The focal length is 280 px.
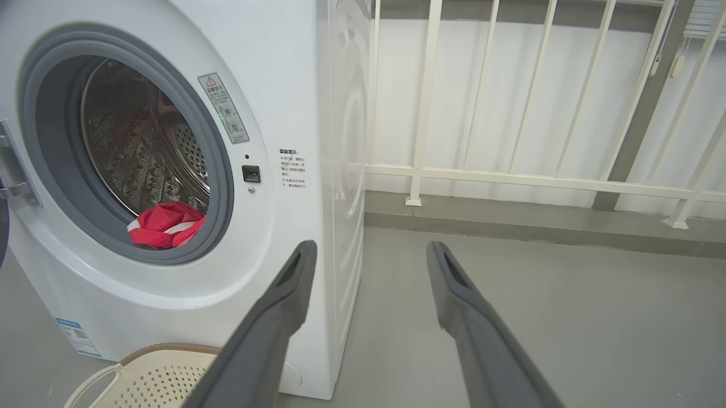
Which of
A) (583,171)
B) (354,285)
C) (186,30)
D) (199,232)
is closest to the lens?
(186,30)

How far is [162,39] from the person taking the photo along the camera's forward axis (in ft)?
1.00

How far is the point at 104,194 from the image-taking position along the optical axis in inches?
19.66

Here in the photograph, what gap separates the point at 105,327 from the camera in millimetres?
538

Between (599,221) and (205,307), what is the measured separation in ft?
4.94

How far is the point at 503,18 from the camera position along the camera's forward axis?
103.4cm

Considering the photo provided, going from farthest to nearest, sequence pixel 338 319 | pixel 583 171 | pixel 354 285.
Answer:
pixel 583 171 → pixel 354 285 → pixel 338 319

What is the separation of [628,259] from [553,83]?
2.506ft

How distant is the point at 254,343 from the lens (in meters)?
0.07

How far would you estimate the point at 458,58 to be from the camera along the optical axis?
1.12 meters

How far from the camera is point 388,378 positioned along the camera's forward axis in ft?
2.02

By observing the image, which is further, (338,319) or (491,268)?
(491,268)

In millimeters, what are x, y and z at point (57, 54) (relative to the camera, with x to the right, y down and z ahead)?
(-383, -218, 326)

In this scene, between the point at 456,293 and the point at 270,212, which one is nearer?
the point at 456,293

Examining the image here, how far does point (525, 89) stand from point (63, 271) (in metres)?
1.51

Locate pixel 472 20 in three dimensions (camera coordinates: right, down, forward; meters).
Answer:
(0.438, -0.807, 1.064)

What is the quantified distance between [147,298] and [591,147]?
5.184 feet

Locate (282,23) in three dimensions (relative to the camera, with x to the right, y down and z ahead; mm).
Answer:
(-77, -199, 268)

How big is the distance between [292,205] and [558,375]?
714 mm

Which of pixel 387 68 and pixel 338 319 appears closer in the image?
pixel 338 319

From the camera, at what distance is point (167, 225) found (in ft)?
1.63

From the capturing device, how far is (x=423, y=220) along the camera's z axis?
4.001 feet

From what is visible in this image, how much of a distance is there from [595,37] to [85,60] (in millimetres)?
1491
